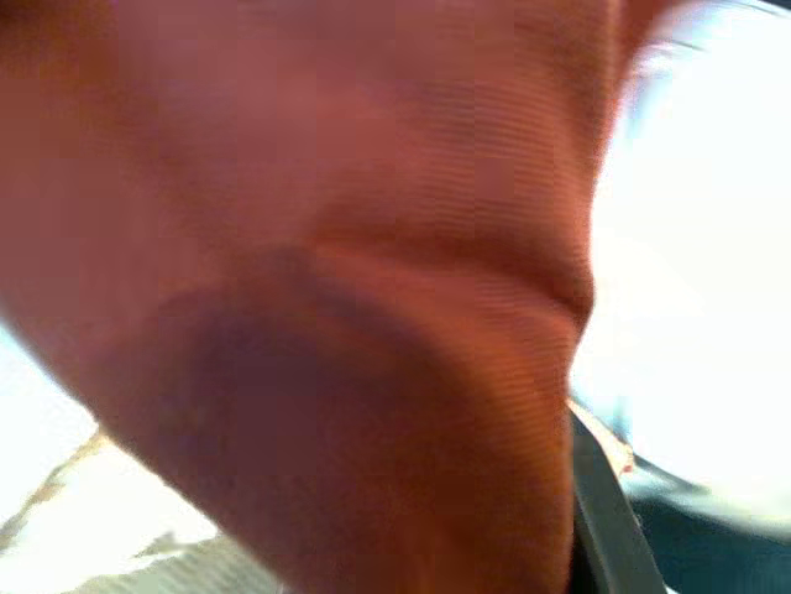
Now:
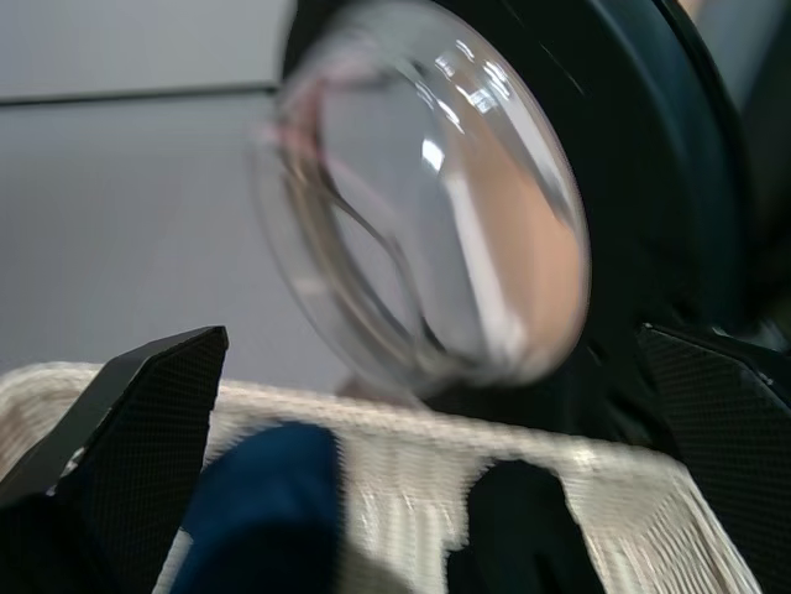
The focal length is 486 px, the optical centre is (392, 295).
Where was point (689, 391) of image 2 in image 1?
on the gripper
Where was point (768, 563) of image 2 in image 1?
on the gripper
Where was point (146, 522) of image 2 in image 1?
on the gripper
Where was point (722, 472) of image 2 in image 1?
on the gripper
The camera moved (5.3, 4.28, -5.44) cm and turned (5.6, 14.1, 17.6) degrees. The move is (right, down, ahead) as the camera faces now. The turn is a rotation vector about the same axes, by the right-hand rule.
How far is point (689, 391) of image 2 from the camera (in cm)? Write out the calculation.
Match in image 1: it moves with the camera, so can't triangulate
Depth ≈ 9.2 cm
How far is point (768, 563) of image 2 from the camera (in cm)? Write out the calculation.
Match in image 1: it moves with the camera, so can't triangulate
Depth ≈ 7.3 cm
